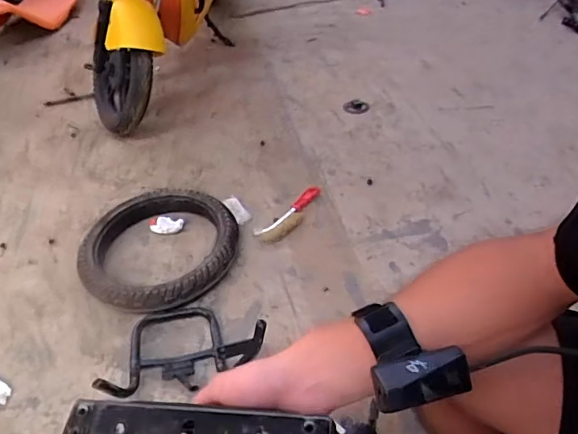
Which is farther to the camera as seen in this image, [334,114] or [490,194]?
[334,114]

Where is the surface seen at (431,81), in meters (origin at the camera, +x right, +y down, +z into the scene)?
(0.512, -0.488, 1.739)

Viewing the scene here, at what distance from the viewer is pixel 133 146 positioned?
1482 mm

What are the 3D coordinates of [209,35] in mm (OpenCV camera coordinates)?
(-332, -762, 2037)

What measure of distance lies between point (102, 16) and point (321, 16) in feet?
3.780

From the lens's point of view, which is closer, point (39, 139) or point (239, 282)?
point (239, 282)

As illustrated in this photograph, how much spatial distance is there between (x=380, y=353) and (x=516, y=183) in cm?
106.2

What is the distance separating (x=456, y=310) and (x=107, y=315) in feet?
2.759

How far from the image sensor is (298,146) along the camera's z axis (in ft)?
4.680

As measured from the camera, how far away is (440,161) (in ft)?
4.469

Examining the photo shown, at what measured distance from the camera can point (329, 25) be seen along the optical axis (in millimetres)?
2155

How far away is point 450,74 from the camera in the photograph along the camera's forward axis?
1.770 meters

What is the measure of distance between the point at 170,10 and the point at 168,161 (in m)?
0.469

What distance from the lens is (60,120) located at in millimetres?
1644

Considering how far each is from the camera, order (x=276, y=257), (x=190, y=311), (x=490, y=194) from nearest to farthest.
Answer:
1. (x=190, y=311)
2. (x=276, y=257)
3. (x=490, y=194)

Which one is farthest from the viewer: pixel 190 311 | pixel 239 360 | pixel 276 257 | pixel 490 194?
pixel 490 194

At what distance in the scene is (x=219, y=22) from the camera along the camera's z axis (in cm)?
207.5

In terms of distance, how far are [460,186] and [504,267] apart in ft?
3.097

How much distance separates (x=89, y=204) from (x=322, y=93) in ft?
2.827

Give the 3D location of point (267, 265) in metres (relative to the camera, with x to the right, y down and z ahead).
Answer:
(-0.050, 0.111, 1.104)

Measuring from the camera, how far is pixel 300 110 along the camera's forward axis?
1.614m

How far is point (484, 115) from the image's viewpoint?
1.560 m

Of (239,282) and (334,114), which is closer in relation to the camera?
(239,282)
